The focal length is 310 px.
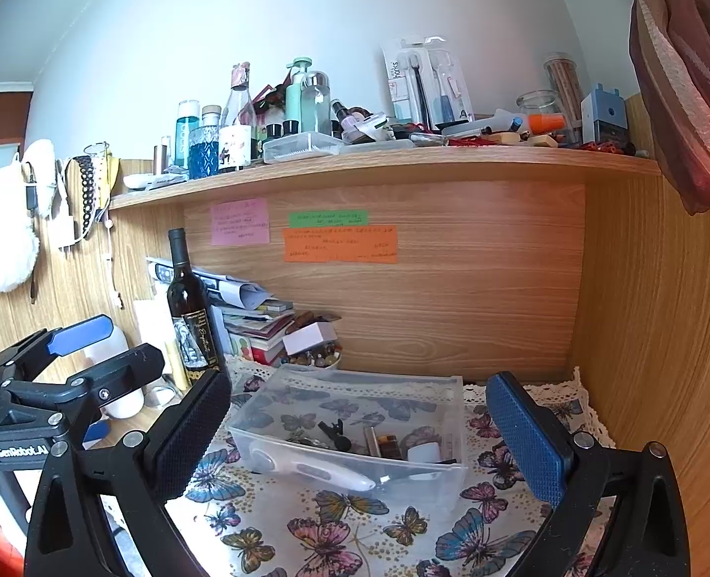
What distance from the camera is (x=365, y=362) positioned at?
56.0 cm

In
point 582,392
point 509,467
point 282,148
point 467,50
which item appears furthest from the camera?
point 467,50

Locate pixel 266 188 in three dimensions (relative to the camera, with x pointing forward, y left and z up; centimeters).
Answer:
(41.0, 12.6, 14.2)

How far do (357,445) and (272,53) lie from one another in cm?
70.3

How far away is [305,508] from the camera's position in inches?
10.29

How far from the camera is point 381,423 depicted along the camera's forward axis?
0.401 metres

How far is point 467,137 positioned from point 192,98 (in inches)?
24.80

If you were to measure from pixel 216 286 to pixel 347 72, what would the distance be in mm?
435

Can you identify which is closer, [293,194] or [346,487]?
[346,487]

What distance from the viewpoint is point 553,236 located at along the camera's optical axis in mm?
405

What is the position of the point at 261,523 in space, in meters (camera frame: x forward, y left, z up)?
(0.236, 0.096, -0.240)

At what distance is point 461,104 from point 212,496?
0.608 meters

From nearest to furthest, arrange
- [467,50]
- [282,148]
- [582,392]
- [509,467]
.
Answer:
[282,148]
[509,467]
[582,392]
[467,50]

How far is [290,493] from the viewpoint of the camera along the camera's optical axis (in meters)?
0.278

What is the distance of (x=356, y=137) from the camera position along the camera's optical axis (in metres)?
0.278

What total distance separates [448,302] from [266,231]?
0.351 meters

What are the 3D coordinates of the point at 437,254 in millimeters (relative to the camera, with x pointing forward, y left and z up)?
(475, -132, 54)

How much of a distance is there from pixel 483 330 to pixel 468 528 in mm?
328

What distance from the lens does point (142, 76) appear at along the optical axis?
1.820 ft

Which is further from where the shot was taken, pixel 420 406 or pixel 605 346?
pixel 420 406

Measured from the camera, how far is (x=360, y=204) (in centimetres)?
48.8

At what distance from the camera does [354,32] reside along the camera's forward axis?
0.419 m

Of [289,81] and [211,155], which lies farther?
[289,81]
